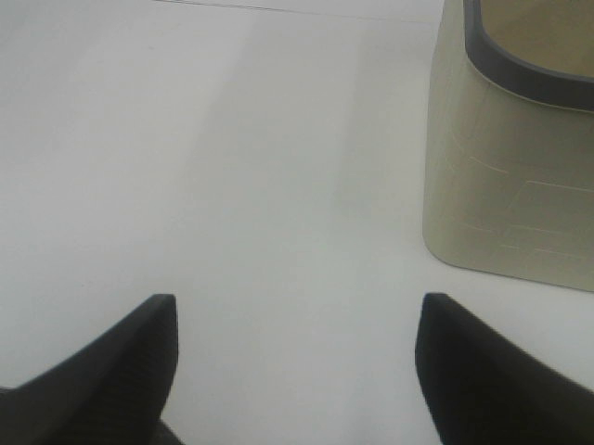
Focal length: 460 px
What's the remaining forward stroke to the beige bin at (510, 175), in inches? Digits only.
7.5
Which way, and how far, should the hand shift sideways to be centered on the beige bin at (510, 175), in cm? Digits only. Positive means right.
14.5
